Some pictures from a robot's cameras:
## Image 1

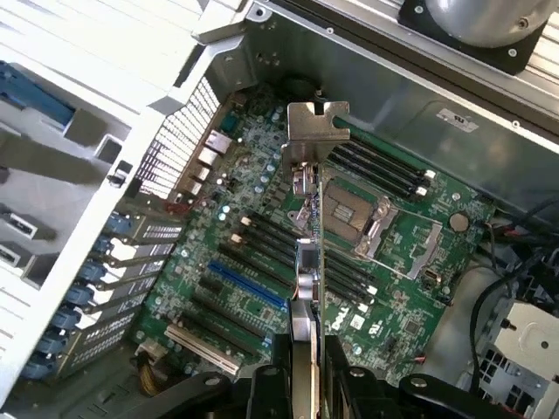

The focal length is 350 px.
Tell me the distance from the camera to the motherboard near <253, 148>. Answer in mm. 381
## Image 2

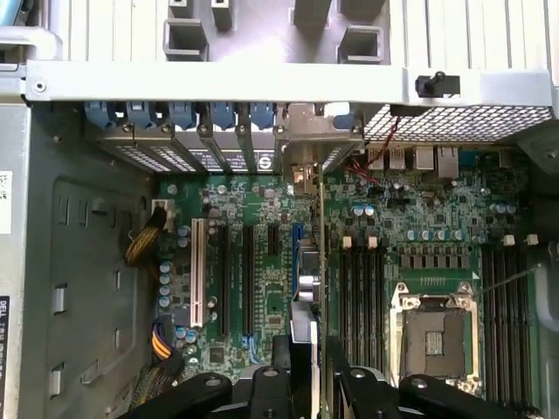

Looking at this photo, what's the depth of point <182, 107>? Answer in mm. 167
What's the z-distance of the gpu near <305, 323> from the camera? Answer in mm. 128
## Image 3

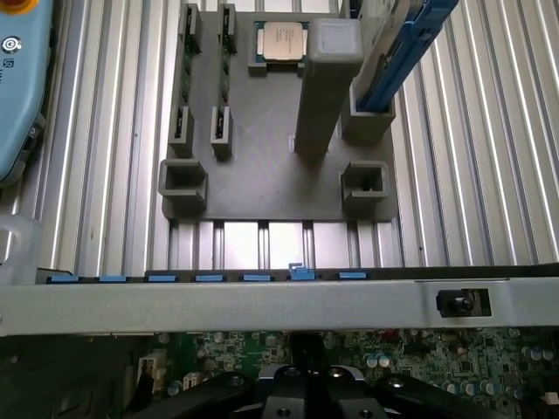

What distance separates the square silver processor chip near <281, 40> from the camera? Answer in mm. 328
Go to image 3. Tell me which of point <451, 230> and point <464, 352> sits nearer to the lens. point <464, 352>
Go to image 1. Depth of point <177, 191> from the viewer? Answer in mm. 353
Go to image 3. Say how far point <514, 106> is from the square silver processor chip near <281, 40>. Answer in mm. 241
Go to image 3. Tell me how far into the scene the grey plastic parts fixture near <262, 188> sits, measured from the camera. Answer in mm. 308
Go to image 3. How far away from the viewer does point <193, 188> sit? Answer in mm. 293
